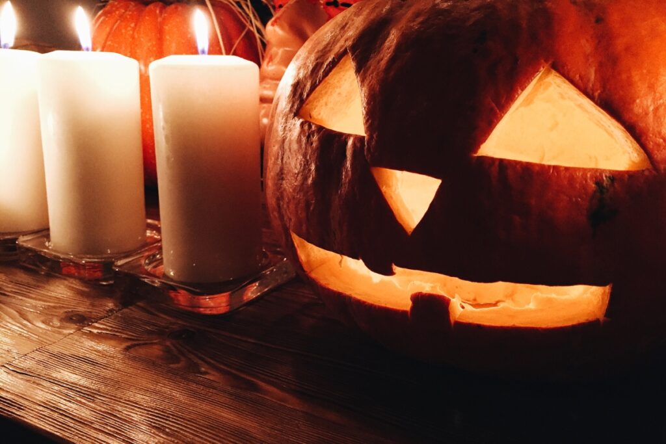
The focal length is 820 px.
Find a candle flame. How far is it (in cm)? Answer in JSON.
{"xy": [201, 32], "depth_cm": 52.4}
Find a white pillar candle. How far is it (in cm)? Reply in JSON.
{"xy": [208, 166], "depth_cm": 50.3}
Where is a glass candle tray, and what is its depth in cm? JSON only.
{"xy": [205, 292], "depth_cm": 49.5}
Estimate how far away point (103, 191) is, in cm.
56.2
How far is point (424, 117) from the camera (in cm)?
38.7
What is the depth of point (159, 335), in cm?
47.1
